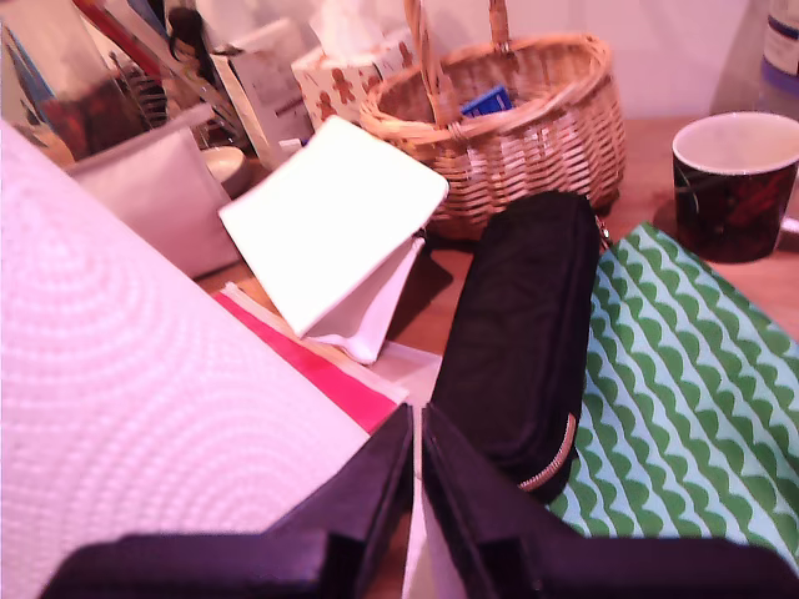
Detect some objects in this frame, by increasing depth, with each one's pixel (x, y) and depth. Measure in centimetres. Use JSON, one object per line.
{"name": "white paper towel roll", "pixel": [132, 401], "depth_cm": 12.9}
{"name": "green patterned cloth", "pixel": [689, 424], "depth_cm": 29.8}
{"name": "black mug", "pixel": [735, 175], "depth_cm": 35.6}
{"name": "red and white cloth", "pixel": [367, 398], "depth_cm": 38.7}
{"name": "wicker basket", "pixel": [564, 131], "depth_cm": 41.1}
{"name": "white pouch", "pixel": [330, 237], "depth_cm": 42.5}
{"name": "white pouch", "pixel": [159, 182], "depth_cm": 51.6}
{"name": "blue plastic object", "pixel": [496, 100], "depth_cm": 54.5}
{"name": "tissue box", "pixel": [330, 86], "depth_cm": 60.7}
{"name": "tissue box", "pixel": [254, 69], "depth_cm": 62.6}
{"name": "white bowl", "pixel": [229, 165], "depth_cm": 71.8}

